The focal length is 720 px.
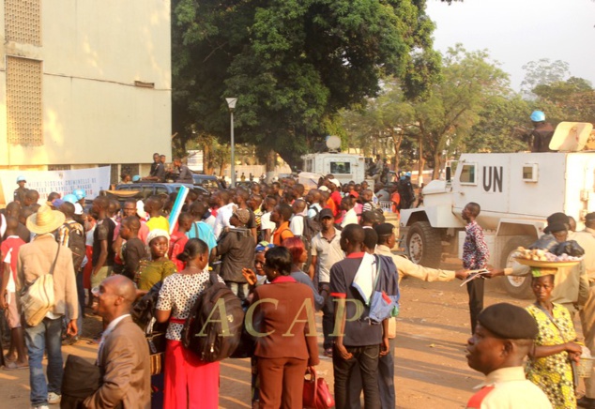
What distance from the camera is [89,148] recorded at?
76.6 feet

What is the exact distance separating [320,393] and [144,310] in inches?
60.7

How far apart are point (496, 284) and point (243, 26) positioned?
2076 centimetres

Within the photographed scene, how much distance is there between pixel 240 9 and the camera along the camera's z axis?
104 feet

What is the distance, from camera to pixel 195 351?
5.07 m

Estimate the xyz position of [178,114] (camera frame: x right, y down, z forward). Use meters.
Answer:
(-5.76, -4.34, 35.03)

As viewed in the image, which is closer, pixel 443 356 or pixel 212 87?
pixel 443 356

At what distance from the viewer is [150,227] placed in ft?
28.0

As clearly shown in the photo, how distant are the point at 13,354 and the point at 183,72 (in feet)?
84.5

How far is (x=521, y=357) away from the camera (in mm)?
2893

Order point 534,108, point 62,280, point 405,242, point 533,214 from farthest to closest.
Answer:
1. point 534,108
2. point 405,242
3. point 533,214
4. point 62,280

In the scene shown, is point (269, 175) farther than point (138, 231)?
Yes

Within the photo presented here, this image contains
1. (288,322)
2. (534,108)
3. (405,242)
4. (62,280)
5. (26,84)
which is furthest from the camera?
(534,108)

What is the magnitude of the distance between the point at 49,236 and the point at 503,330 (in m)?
4.79

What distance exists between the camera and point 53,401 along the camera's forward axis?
6.75 meters

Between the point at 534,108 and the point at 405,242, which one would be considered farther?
the point at 534,108

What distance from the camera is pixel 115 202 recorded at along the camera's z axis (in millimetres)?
9242

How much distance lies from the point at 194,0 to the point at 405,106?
51.2 ft

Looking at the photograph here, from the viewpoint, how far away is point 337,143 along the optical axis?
27047 mm

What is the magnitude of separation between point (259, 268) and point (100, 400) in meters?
3.03

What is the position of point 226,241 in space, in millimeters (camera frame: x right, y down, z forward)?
(-836, 437, 8523)

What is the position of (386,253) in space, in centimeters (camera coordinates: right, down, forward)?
(75, 42, 609)

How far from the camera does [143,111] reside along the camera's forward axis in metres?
25.6
